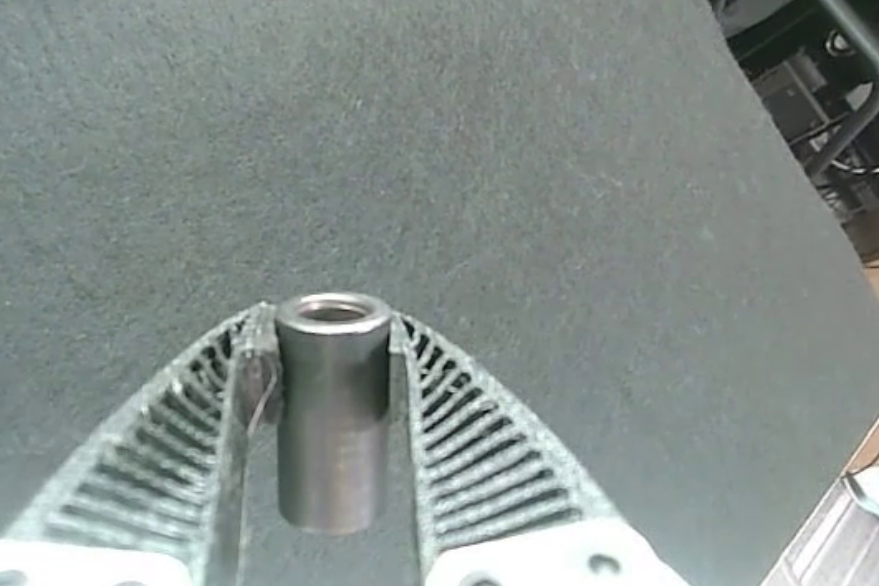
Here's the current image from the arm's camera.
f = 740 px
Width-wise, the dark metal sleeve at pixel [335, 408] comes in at 0.7 inches.
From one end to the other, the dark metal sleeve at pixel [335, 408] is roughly 1.6 inches.
